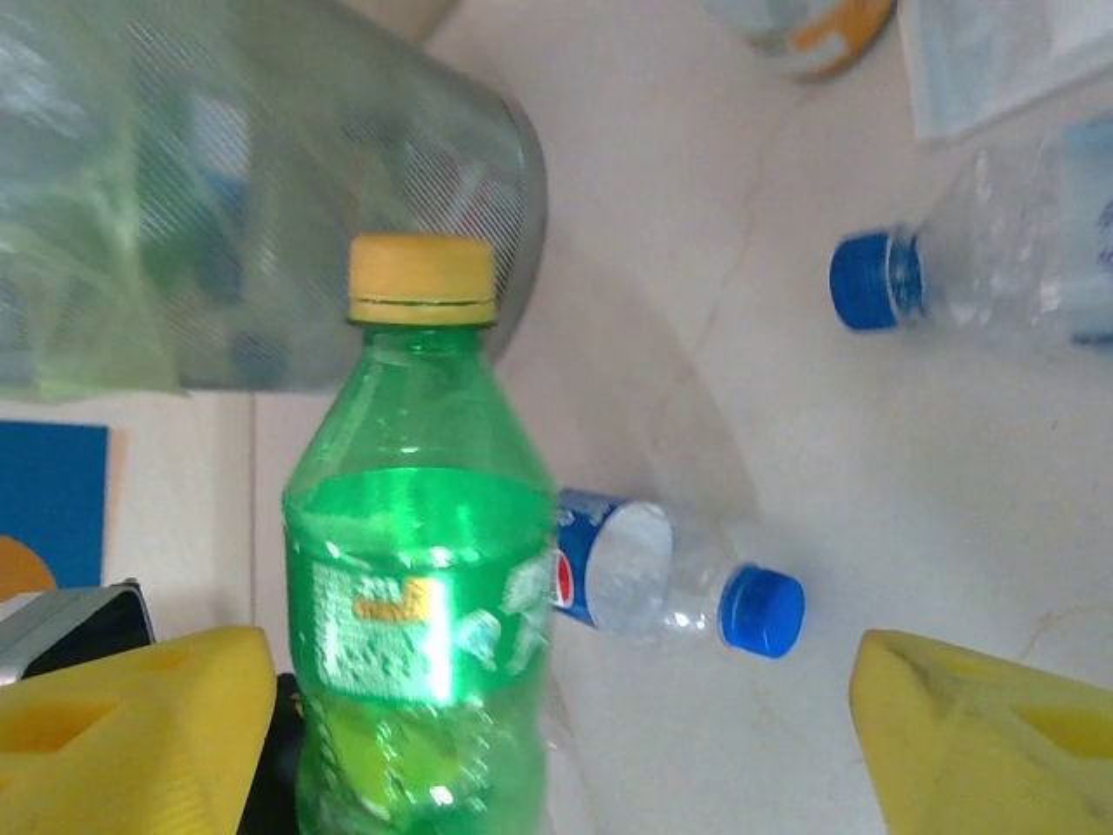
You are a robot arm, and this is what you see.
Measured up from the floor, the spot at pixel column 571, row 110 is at 0 centimetres.
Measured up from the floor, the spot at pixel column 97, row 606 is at 22 centimetres.
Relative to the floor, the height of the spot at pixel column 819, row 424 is 0 centimetres.
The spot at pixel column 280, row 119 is 16 centimetres above the floor.
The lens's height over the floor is 25 centimetres.
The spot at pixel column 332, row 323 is 11 centimetres above the floor.
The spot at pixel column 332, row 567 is 19 centimetres above the floor.
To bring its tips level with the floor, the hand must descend 18 centimetres.
